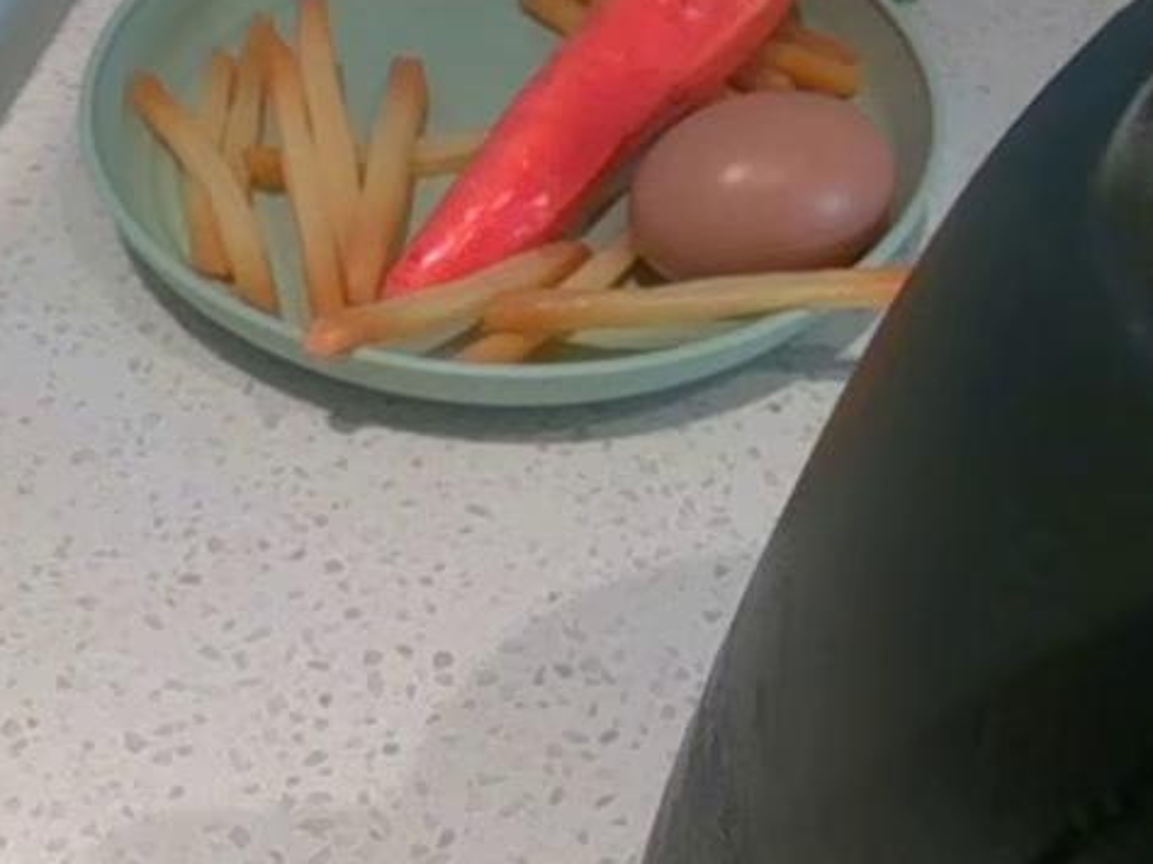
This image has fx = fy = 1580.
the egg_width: 2.2 inches
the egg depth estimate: 12.9 inches
